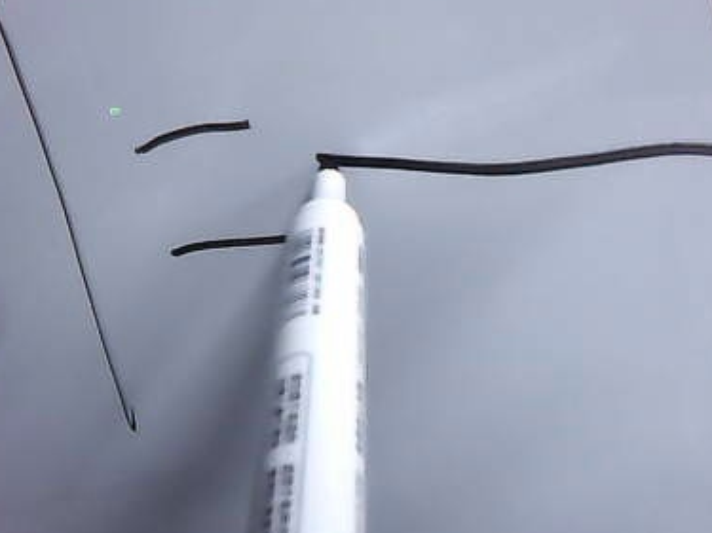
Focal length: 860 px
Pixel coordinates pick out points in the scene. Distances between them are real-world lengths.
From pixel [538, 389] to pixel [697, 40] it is 85 mm.
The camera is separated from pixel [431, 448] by 220 mm.
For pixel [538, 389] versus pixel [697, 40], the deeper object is pixel [538, 389].
